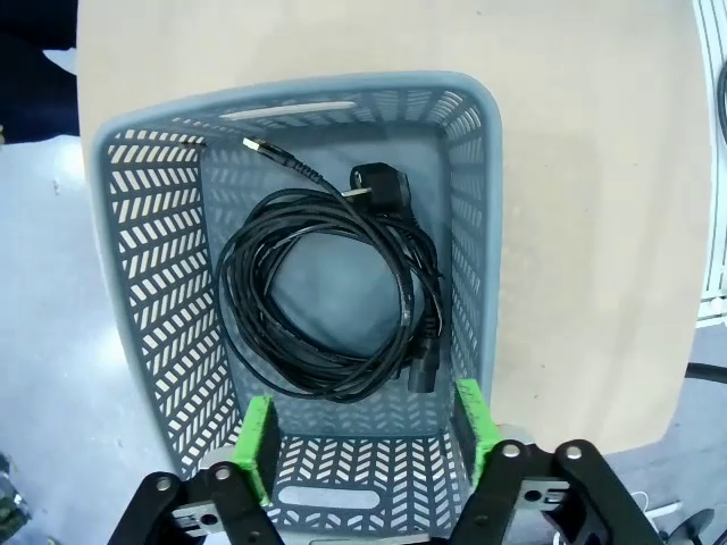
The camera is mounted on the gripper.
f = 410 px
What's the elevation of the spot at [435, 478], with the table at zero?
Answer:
Measured up from the table, the spot at [435, 478] is at 62 mm.
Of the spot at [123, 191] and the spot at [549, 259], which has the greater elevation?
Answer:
The one that's higher is the spot at [123, 191].
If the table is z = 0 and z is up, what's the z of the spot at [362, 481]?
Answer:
Measured up from the table, the spot at [362, 481] is at 64 mm.
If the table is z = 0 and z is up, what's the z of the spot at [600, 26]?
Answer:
Relative to the table, the height of the spot at [600, 26] is 0 mm.
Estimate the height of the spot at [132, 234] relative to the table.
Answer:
The spot at [132, 234] is 99 mm above the table.
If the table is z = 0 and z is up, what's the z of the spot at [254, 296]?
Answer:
Measured up from the table, the spot at [254, 296] is at 20 mm.
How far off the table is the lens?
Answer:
The lens's height over the table is 315 mm.
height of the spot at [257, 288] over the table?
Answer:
Relative to the table, the height of the spot at [257, 288] is 16 mm.
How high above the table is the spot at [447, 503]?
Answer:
Measured up from the table, the spot at [447, 503] is at 92 mm.
